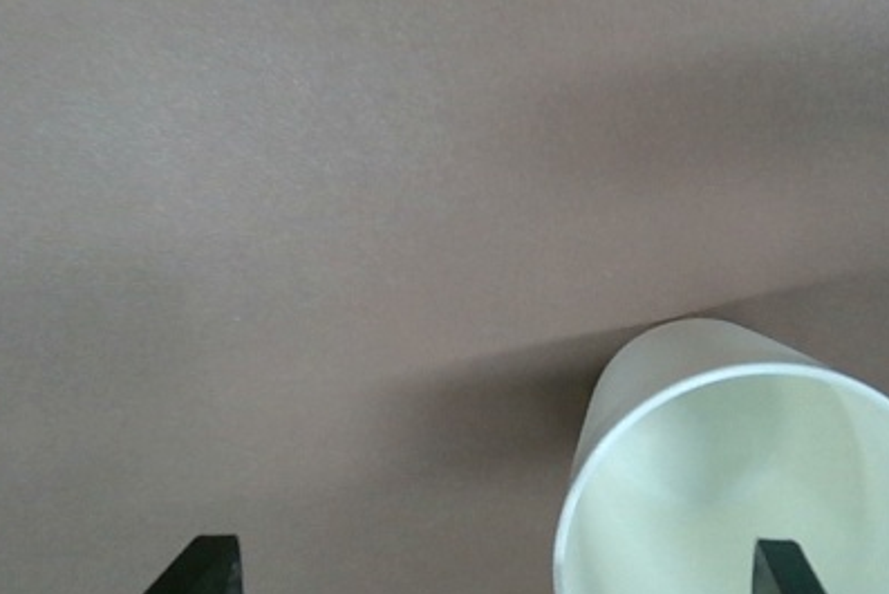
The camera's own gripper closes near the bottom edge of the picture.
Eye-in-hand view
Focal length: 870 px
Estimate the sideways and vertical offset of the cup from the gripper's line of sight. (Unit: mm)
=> right by 59 millimetres; up by 6 millimetres
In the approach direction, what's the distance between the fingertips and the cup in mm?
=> 76 millimetres
